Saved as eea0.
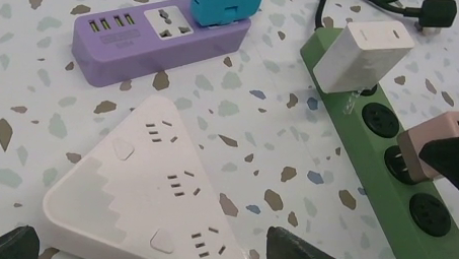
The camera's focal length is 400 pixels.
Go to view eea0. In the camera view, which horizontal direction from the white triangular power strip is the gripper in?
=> right
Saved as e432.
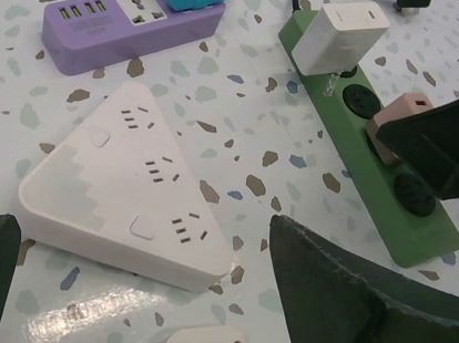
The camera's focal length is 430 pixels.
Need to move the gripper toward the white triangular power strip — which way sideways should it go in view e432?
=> left
